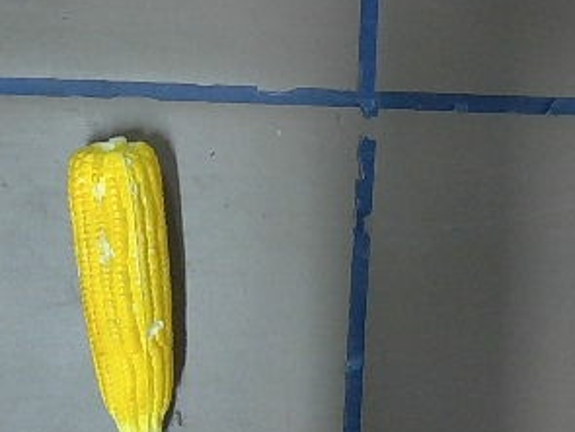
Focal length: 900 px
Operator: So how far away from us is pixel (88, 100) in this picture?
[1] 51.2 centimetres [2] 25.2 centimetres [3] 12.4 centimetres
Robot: 1
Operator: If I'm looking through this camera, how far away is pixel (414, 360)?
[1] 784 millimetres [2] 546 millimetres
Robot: 2
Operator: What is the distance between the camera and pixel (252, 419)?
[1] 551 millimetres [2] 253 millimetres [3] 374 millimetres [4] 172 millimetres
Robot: 1
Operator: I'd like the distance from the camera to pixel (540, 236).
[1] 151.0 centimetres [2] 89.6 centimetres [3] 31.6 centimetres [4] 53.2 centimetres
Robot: 4
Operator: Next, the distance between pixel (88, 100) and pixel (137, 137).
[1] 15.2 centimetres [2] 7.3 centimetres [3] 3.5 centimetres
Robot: 3
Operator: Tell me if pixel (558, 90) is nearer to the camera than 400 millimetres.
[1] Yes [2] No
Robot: 2
